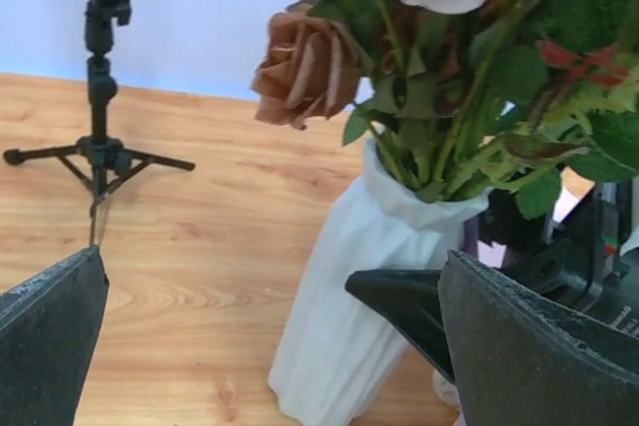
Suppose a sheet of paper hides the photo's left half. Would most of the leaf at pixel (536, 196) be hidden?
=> No
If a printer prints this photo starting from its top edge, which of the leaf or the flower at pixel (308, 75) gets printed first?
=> The flower
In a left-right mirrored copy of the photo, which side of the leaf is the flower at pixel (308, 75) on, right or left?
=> Right
